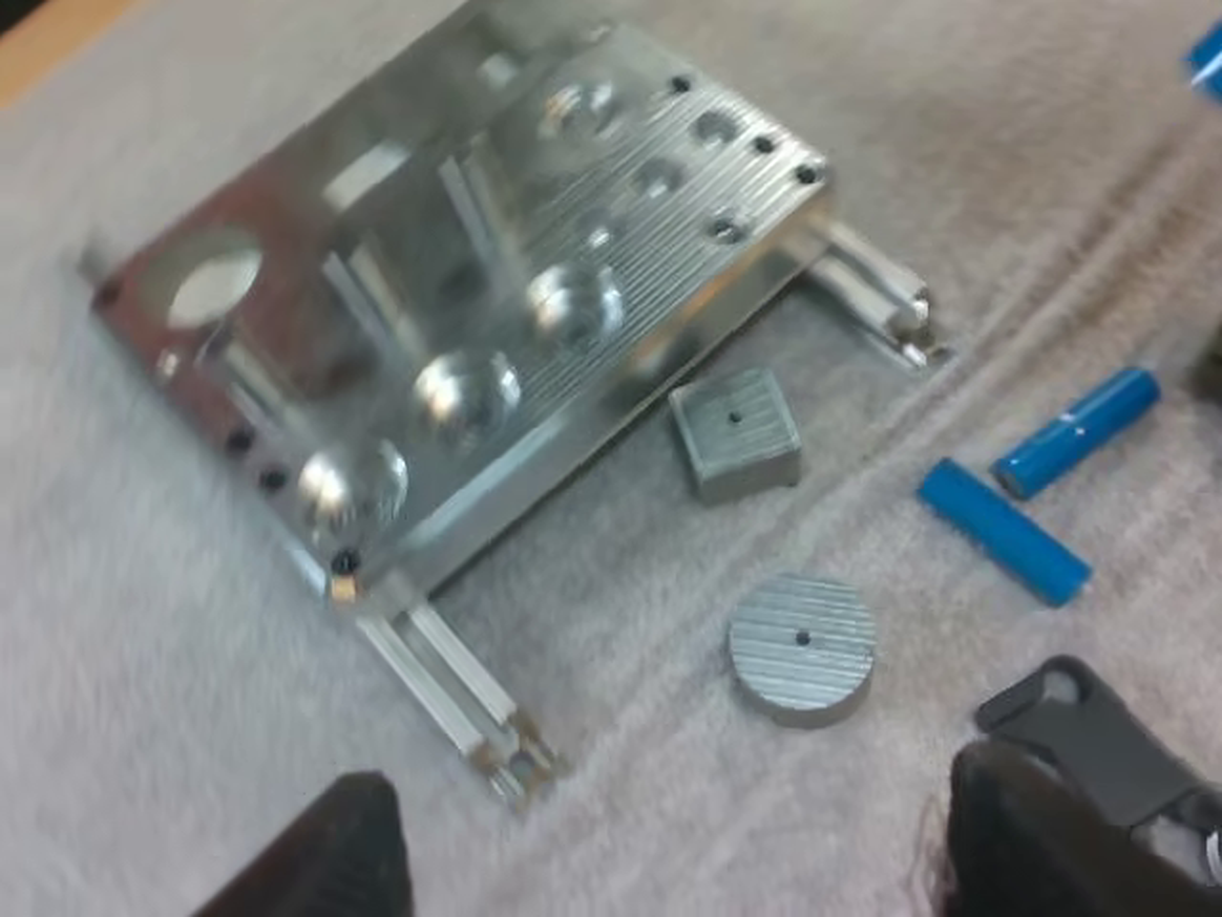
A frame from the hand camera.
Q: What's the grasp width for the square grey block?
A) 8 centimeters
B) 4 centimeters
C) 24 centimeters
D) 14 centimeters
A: B
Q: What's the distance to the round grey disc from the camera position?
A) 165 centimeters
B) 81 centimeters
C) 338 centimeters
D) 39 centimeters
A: D
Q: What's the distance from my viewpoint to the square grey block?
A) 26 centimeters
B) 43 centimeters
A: B
